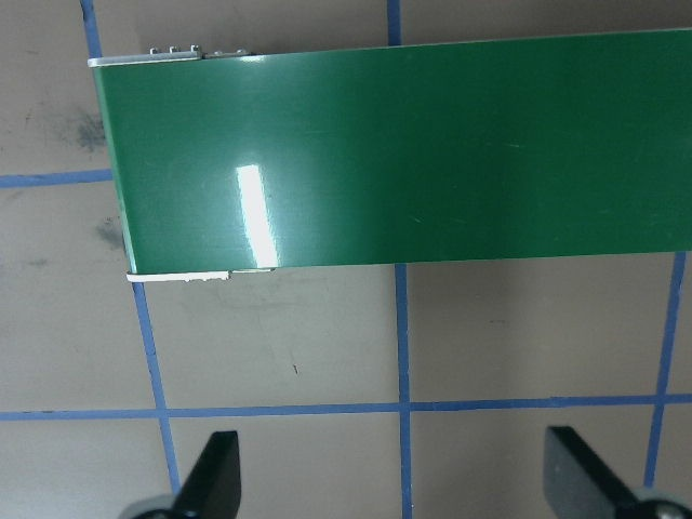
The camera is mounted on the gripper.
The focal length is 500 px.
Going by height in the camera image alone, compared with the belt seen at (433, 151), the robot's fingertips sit lower.
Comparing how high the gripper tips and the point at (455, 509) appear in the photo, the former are higher.
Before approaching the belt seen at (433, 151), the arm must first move 4.7 cm to the right and 11.4 cm up.
